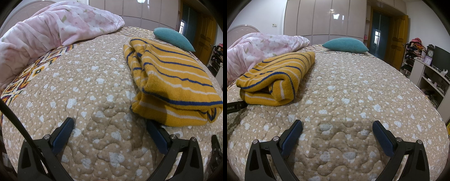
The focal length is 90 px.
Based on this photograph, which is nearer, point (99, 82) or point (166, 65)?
point (166, 65)

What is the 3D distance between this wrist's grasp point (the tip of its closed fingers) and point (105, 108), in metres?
0.021

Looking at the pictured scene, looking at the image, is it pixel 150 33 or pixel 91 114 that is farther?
pixel 150 33

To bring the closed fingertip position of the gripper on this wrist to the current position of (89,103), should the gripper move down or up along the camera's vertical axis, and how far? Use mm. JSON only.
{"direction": "up", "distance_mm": 21}

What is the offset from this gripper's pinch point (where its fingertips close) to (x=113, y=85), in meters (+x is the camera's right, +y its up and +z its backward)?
(0.005, 0.048, -0.015)

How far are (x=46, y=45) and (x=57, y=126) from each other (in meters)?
0.412

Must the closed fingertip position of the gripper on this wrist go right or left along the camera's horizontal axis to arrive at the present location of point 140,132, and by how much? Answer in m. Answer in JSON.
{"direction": "right", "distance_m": 0.038}

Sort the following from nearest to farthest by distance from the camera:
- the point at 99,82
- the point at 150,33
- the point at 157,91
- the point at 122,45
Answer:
the point at 157,91
the point at 99,82
the point at 122,45
the point at 150,33

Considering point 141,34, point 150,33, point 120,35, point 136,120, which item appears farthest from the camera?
point 150,33

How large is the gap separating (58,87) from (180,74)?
0.688 ft

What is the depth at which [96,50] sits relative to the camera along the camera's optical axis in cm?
25.1

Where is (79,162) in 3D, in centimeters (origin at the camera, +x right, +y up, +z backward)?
(-3.5, -7.7, -6.7)

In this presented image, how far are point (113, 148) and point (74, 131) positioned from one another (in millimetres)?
52

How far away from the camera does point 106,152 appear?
0.078 metres

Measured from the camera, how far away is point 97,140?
87 millimetres

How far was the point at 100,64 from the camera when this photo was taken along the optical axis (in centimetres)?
19.2

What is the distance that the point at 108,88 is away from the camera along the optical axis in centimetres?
14.1

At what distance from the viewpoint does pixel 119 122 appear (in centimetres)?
10.3

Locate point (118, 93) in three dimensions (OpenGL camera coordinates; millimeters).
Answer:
(13, 0, -135)

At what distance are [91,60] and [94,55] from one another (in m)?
0.034

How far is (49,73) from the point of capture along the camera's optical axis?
17.2cm

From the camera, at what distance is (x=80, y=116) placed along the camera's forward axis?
106 millimetres

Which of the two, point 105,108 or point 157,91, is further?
point 105,108

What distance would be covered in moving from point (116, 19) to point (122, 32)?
0.487 feet

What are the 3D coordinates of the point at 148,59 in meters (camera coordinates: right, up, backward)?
(0.047, 0.042, -0.093)

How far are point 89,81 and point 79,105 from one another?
0.052m

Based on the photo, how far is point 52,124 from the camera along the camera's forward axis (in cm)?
9.3
